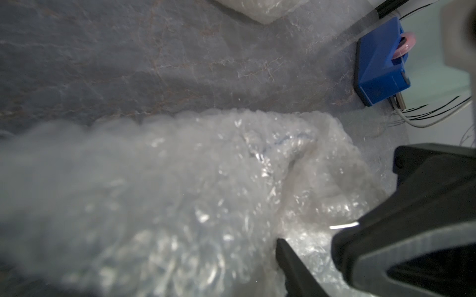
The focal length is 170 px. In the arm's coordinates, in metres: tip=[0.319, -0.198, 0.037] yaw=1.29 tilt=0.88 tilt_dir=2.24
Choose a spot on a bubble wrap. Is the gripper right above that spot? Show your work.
Bubble wrap: at (263, 10)
Going straight down, the gripper lands at: (212, 232)
Gap right in the image: about 0.014 m
Gap up in the image: about 0.149 m
Image right, in the arm's axes = (cos(yaw), sin(yaw)) = (cos(1.29), sin(1.29)) = (0.277, 0.961)
Image up, in the arm's axes = (-sin(yaw), cos(yaw)) = (-0.961, 0.277)
Move = gap right * image right + gap up * image up = 0.014 * (0.277, 0.961) + 0.149 * (-0.961, 0.277) = (-0.139, 0.055) m
New position = tip + move = (0.319, -0.198) + (-0.139, 0.055) = (0.180, -0.143) m
Distance to move = sqrt((-0.139)^2 + 0.055^2) = 0.149 m
Lined up (within 0.02 m)? 0.149 >= 0.02, so no
